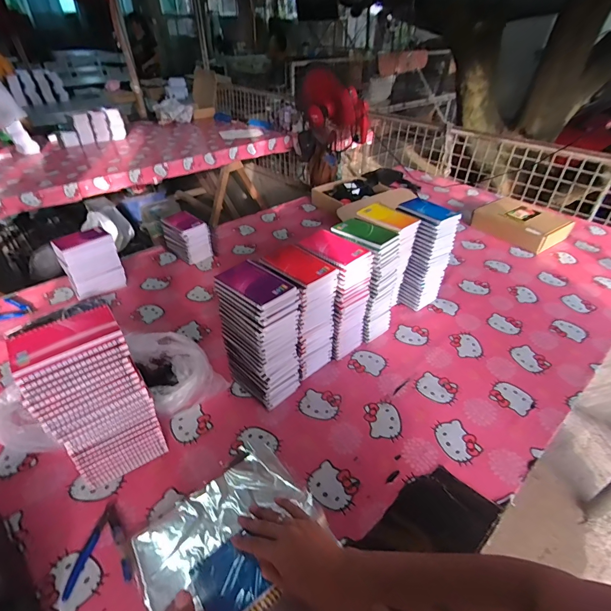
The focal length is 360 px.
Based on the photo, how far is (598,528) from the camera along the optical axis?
1490mm

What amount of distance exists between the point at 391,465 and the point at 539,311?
0.707 m

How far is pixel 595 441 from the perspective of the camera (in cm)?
183.5

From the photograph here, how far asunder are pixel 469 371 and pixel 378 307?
0.263 metres

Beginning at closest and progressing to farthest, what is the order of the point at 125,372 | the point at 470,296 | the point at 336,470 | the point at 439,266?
the point at 125,372 → the point at 336,470 → the point at 439,266 → the point at 470,296

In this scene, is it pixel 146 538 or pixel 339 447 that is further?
pixel 339 447

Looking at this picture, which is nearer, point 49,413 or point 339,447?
point 49,413

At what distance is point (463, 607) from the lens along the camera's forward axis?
0.386 m

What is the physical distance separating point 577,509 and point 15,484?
6.507 ft

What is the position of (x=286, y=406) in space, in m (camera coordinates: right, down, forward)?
(-0.041, 0.215, 0.758)

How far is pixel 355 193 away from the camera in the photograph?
1547mm

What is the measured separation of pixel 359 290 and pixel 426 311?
33.2 cm

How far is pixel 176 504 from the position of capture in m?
0.602

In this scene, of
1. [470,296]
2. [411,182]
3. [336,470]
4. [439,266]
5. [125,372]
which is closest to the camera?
[125,372]

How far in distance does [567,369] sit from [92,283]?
1292mm

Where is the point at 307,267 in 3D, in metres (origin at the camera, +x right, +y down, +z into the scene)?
(0.003, -0.075, 0.696)

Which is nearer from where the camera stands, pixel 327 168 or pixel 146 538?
pixel 146 538

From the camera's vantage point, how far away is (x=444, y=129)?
187.5 cm

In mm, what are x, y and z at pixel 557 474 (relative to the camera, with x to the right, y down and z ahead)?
(1145, 767, 1618)

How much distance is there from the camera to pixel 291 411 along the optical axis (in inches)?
29.43

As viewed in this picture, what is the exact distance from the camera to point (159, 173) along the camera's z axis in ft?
7.089

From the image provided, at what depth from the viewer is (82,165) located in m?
2.097

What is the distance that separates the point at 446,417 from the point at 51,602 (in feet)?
2.356
